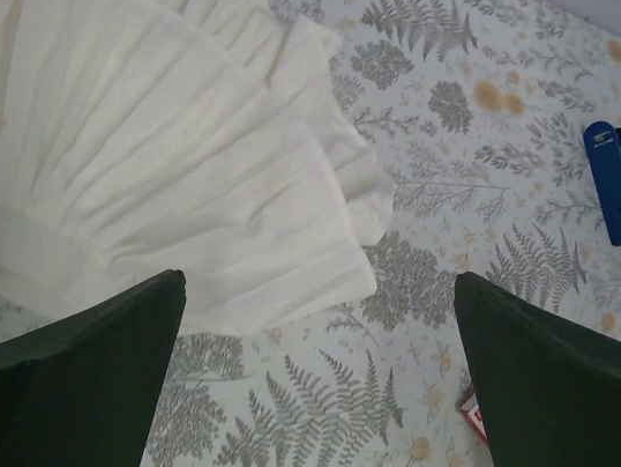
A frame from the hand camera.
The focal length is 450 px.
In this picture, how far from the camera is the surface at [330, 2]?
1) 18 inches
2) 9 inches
1)
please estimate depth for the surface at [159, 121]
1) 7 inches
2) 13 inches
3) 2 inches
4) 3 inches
2)
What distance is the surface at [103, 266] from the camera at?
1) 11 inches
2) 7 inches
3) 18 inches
1)
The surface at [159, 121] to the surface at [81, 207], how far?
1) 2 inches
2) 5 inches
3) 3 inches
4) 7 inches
3)
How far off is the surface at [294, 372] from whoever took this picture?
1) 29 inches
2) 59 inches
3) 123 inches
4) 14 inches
4)
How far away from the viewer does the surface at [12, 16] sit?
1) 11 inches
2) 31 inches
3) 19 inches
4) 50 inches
1)
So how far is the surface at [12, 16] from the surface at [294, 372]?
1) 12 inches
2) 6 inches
1)
